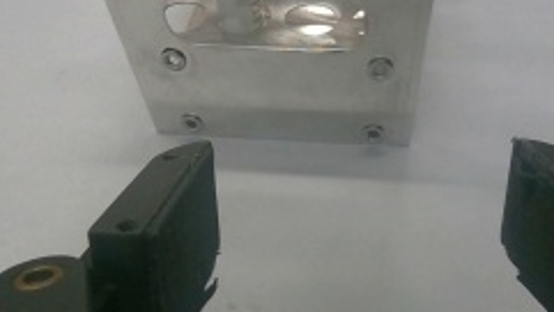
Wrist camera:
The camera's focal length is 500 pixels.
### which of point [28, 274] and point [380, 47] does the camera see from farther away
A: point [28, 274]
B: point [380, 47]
B: point [380, 47]

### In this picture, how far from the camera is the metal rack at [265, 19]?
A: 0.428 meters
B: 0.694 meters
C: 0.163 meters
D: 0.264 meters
C: 0.163 meters

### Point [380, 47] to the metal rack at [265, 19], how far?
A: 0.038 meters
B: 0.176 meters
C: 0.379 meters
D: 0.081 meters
A: 0.038 meters

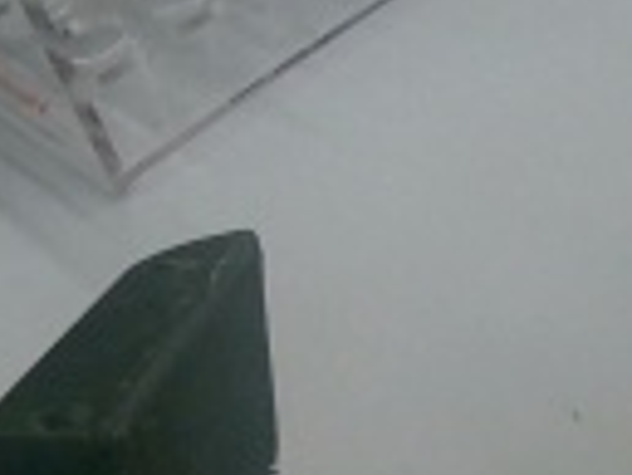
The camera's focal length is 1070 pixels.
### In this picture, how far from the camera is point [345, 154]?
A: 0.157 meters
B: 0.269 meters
B: 0.269 meters

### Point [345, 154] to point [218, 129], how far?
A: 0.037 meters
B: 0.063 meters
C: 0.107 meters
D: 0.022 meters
A: 0.037 meters

